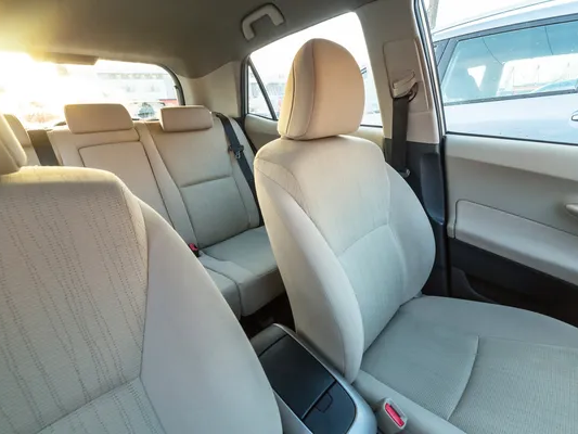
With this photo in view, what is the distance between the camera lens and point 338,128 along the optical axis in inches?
43.2

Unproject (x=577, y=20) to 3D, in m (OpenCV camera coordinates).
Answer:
(0.99, -0.68, 1.20)

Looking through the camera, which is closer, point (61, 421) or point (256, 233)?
point (61, 421)

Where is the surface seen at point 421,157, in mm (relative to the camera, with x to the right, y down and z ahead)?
(578, -258, 1513)

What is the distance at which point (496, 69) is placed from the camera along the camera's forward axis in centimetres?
140

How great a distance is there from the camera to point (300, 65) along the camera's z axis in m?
0.99

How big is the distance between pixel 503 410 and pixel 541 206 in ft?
2.49

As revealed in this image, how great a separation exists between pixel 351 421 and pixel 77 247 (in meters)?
0.65

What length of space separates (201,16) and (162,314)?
74.7 inches

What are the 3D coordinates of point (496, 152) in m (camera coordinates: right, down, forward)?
(0.77, -0.24, 1.30)

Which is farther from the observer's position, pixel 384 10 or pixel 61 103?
pixel 61 103

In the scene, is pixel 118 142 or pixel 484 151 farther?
pixel 118 142

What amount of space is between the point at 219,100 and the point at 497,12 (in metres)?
1.82

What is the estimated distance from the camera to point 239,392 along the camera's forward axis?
60 centimetres

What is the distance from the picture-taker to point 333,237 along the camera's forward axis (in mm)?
975

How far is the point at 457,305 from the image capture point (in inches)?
46.6

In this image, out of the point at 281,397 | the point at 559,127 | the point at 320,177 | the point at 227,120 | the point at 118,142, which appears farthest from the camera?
the point at 227,120

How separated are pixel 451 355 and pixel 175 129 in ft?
5.82

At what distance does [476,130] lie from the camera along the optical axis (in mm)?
1426

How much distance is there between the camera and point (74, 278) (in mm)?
482

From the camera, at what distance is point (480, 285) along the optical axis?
142cm

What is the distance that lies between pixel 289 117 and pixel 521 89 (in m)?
0.97

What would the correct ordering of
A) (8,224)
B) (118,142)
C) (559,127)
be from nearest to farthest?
(8,224) < (559,127) < (118,142)
